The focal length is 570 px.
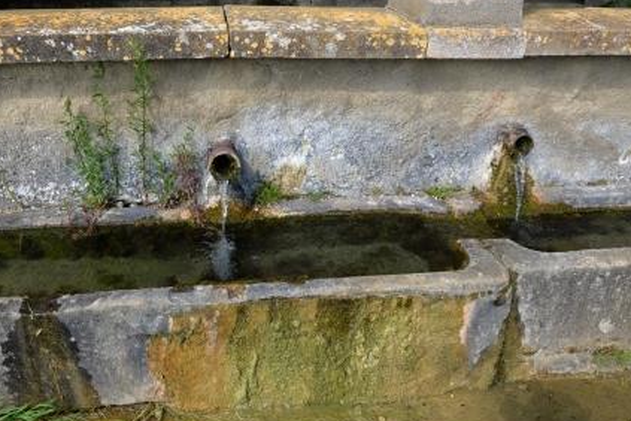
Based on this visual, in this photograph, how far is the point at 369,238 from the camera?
2808mm

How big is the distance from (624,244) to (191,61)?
2238mm

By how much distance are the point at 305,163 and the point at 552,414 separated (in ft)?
5.09

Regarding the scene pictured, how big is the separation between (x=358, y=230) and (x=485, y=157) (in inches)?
32.8

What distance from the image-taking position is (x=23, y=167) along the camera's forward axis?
105 inches

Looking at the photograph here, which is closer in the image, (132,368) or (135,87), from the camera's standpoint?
(132,368)

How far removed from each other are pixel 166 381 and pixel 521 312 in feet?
4.87

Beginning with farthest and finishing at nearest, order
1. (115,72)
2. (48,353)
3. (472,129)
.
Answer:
(472,129)
(115,72)
(48,353)

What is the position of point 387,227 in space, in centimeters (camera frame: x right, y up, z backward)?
(35, -8, -289)

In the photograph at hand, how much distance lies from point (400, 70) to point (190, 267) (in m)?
1.38

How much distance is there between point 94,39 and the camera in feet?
7.56

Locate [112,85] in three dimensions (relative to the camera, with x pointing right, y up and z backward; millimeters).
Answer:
(-947, 582, -2558)

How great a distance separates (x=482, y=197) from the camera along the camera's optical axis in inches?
125

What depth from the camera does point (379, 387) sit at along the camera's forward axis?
2.43 meters

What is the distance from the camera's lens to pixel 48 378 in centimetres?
215

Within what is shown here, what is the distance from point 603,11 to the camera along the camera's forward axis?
3203 millimetres

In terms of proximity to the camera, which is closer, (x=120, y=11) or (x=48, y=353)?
(x=48, y=353)

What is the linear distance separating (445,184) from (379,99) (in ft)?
2.09

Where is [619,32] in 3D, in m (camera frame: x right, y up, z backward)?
(1.41, 0.84, -2.81)

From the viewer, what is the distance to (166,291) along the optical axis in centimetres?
215

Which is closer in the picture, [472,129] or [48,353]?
[48,353]

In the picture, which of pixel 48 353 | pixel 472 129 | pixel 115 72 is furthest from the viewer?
pixel 472 129

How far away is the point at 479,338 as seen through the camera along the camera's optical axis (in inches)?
96.8
